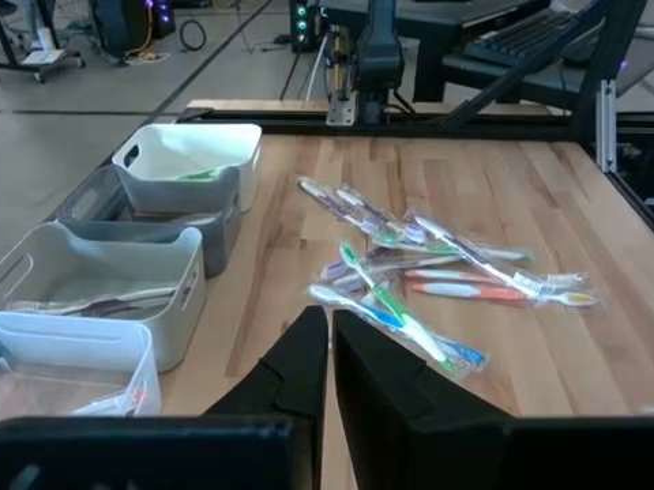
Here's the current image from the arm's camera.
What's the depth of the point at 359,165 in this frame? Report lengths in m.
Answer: 0.723
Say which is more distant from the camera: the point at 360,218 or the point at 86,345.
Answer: point at 360,218
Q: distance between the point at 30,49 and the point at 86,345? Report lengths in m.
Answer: 4.794
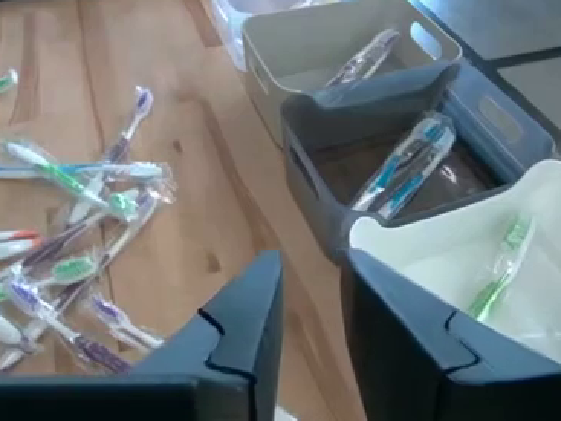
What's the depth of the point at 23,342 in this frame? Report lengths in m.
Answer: 0.350
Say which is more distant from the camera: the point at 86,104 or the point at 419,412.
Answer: point at 86,104
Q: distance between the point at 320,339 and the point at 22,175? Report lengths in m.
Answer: 0.311
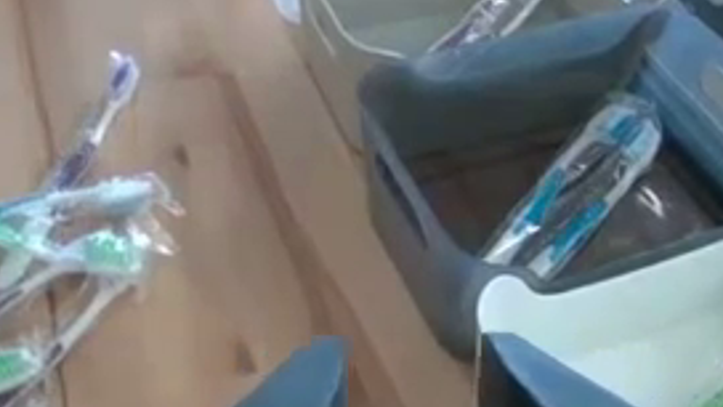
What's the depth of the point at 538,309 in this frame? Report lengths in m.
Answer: 0.360
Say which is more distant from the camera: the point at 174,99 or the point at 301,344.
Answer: point at 174,99
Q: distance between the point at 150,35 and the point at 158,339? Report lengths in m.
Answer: 0.245
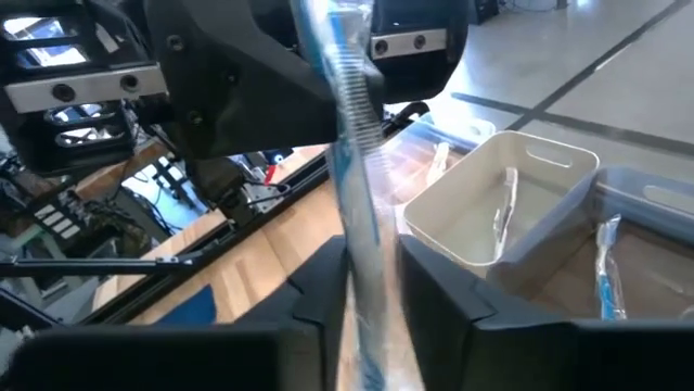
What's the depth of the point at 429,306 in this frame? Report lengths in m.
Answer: 0.078
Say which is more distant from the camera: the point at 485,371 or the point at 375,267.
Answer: point at 375,267
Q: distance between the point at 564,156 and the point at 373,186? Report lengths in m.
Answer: 0.404
